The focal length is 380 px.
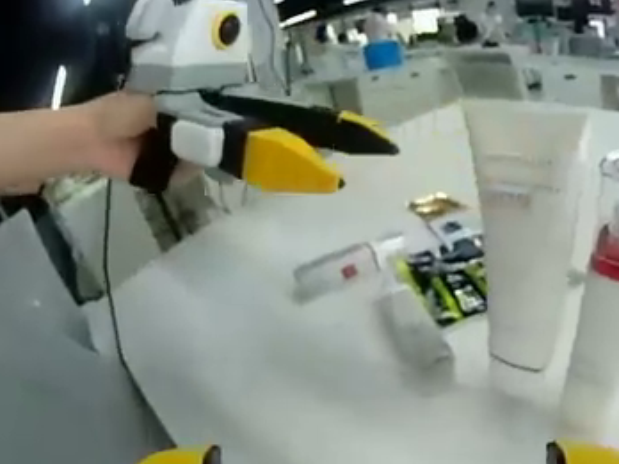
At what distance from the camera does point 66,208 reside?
5.007ft

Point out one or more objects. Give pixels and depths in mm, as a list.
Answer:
- tall tube [529, 237]: 157 mm
- pump bottle [616, 299]: 120 mm

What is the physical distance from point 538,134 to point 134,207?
1939 mm

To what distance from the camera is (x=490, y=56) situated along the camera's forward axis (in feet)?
5.499

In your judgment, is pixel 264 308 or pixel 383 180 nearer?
pixel 264 308

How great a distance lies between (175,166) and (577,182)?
0.250 m

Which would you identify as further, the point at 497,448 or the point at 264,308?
the point at 264,308

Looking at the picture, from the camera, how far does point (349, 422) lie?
9.33 inches

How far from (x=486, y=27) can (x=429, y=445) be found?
240.99 inches

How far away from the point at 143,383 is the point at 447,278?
0.325 meters

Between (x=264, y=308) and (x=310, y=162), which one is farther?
(x=264, y=308)

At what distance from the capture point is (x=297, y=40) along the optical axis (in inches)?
214.42

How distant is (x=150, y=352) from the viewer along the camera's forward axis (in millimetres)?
384

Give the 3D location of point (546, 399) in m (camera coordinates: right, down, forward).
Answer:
(0.155, 0.109, 0.195)

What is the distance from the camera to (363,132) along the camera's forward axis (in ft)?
0.767

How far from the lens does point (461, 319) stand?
0.943 feet

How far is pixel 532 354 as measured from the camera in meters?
0.183

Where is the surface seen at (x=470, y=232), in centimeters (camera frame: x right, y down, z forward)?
(18.1, -0.3, 40.1)
